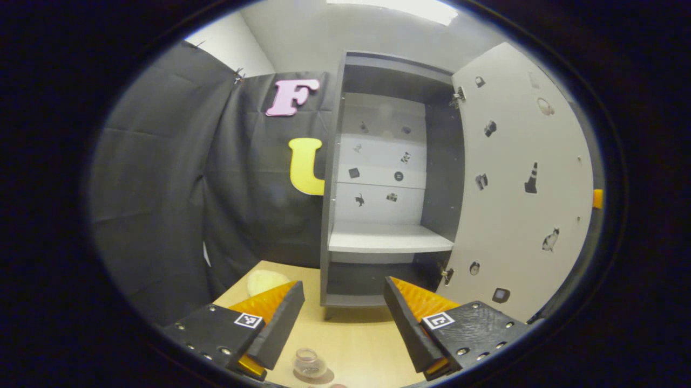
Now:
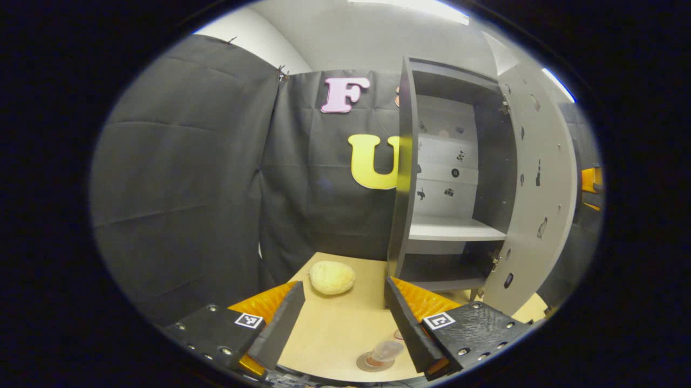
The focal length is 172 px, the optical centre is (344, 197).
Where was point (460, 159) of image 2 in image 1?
[405, 161]
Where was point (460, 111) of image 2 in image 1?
[408, 110]
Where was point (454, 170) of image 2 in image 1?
[398, 173]
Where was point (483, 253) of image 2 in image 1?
[434, 265]
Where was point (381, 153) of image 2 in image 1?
[321, 157]
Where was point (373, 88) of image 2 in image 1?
[322, 89]
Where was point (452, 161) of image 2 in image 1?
[396, 164]
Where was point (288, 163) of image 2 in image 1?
[229, 168]
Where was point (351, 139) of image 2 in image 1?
[292, 143]
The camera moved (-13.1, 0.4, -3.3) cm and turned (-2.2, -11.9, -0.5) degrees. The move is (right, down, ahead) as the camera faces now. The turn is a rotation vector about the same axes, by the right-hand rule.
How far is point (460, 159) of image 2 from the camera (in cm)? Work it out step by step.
Match in image 1: (405, 161)
Lens distortion: too large to triangulate
Depth ≈ 61.8 cm
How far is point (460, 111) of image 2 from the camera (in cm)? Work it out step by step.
Match in image 1: (408, 110)
Lens distortion: too large to triangulate
Depth ≈ 58.7 cm
